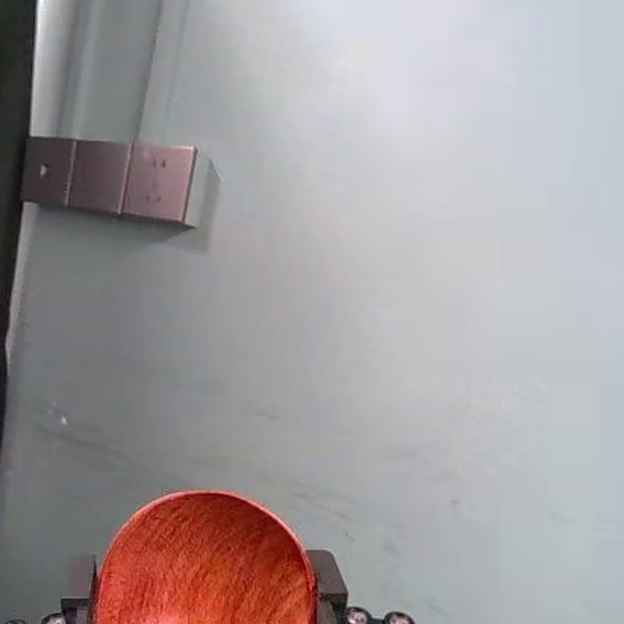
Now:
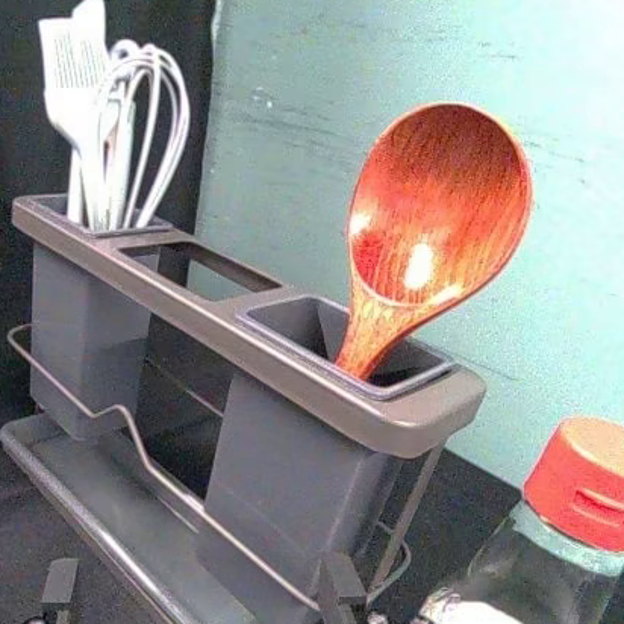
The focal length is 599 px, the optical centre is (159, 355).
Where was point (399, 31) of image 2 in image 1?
[176, 376]
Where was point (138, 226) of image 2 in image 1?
out of view
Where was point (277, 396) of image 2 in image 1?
out of view
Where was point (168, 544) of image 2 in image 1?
out of view
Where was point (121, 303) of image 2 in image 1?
out of view
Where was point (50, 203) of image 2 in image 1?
out of view
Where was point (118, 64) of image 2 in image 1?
out of view
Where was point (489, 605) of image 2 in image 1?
out of view
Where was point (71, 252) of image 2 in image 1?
out of view
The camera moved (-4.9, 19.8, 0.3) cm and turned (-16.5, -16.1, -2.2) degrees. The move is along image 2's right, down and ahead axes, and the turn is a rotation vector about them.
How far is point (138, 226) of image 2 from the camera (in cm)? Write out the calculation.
In image 1: out of view, so can't triangulate
Depth ≈ 29.2 cm
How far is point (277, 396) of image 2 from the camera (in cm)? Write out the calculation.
In image 1: out of view, so can't triangulate
Depth ≈ 20.9 cm
